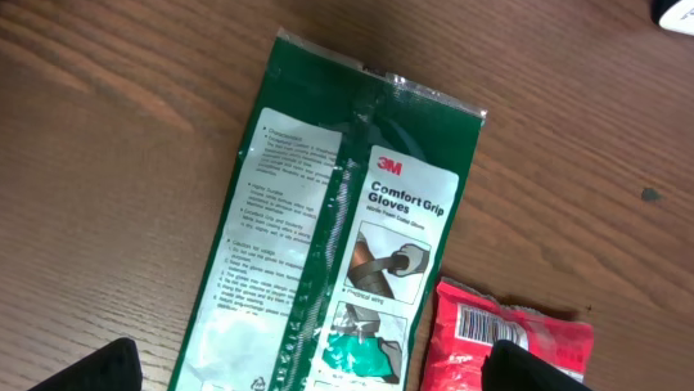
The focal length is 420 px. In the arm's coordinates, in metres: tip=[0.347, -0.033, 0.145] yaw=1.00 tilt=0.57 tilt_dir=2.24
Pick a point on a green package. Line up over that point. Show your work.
Green package: at (355, 152)
Spot straight below the gripper: (255, 295)
Offset right in the picture: about 0.056 m
Offset up in the picture: about 0.083 m
Picture right, in the arm's axes = (cos(yaw), sin(yaw)) = (cos(1.00), sin(1.00)) = (0.540, 0.841)
Picture up, in the arm's axes = (-sin(yaw), cos(yaw)) = (-0.841, 0.540)
Move = offset right * picture right + offset up * picture up = 0.056 * (0.540, 0.841) + 0.083 * (-0.841, 0.540) = (-0.040, 0.092) m
Goal = tip + move = (0.347, -0.033) + (-0.040, 0.092) = (0.307, 0.059) m
Distance to move = sqrt((-0.040)^2 + 0.092^2) = 0.100 m
Lined up to begin with (within 0.02 m)? 0.100 >= 0.02, so no
